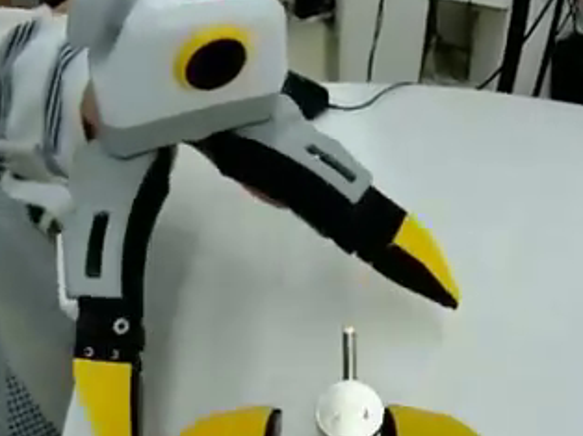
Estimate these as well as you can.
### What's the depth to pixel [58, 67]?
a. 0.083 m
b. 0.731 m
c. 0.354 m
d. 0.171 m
d

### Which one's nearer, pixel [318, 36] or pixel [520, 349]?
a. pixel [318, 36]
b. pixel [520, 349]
b

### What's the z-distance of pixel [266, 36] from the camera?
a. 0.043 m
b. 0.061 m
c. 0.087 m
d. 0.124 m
d

